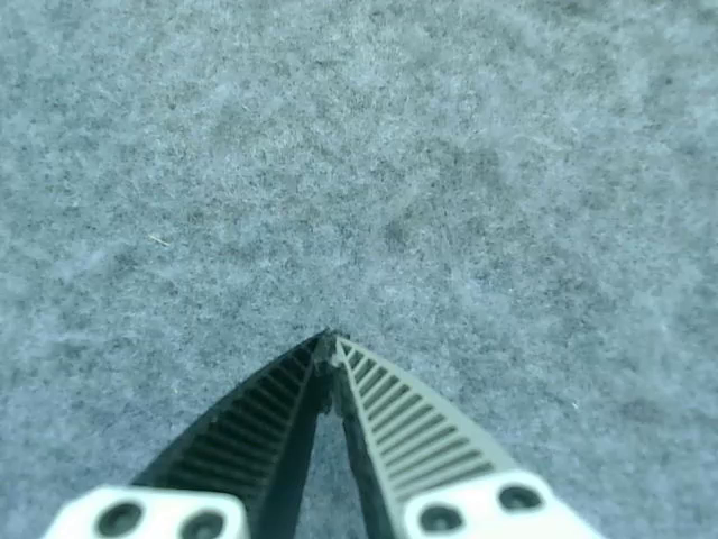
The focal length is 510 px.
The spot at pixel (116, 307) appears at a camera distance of fourteen centimetres.
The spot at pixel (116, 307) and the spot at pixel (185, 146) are five centimetres apart.
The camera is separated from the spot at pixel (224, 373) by fourteen centimetres.
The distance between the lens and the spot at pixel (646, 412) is thirteen centimetres.
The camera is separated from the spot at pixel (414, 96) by fourteen centimetres.
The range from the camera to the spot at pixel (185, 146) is fifteen centimetres.
